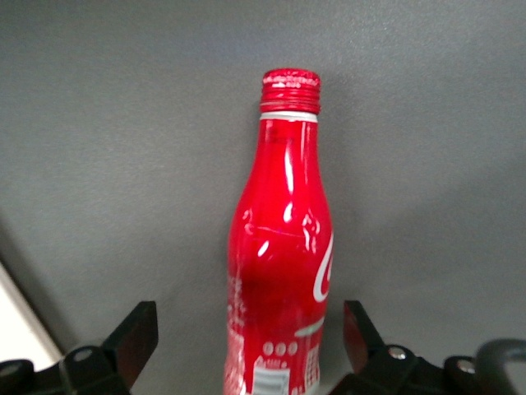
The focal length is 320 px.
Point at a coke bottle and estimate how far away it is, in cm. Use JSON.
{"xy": [280, 240], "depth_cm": 13.4}
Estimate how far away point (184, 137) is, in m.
0.178
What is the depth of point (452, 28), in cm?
16.0
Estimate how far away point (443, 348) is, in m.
0.188
